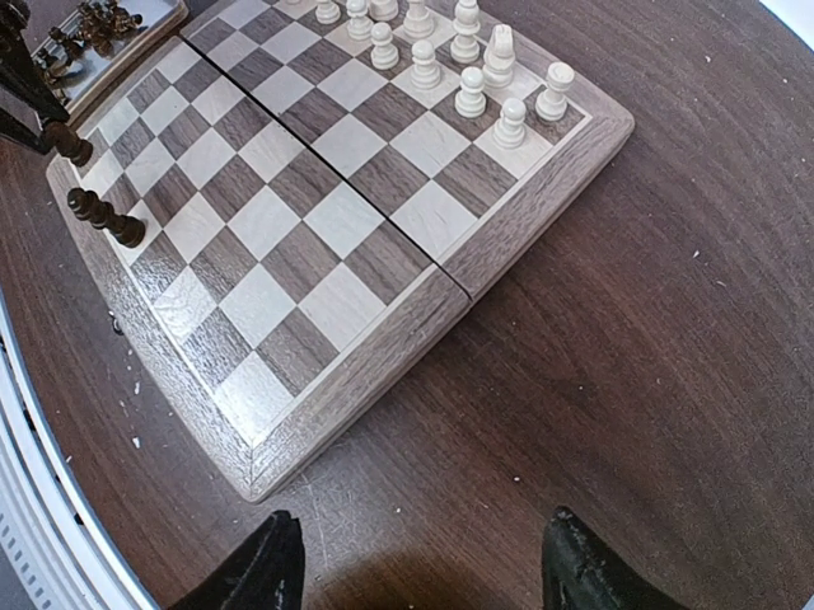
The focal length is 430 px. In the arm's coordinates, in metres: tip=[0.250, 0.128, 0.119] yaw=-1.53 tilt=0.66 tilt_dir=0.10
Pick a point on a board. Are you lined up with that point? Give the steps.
Board: pixel (332, 216)
Spot straight below the gripper: (430, 469)
Offset right in the picture ≈ -0.043 m
Offset up in the picture ≈ 0.120 m
Picture right, in the arm's axes = (cos(yaw), sin(yaw)) = (cos(-1.53), sin(-1.53)) = (0.041, -0.999)
Picture up, in the arm's axes = (-sin(yaw), cos(yaw)) = (0.999, 0.041)
Move = offset right × picture right + offset up × picture up = -0.043 × (0.041, -0.999) + 0.120 × (0.999, 0.041) = (0.118, 0.048) m
Goal = tip + move = (0.250, 0.128) + (0.118, 0.048) = (0.368, 0.176) m
Distance to move = √(0.118² + 0.048²) = 0.127 m
Lined up (within 0.02 m)? 0.127 ≥ 0.02, so no
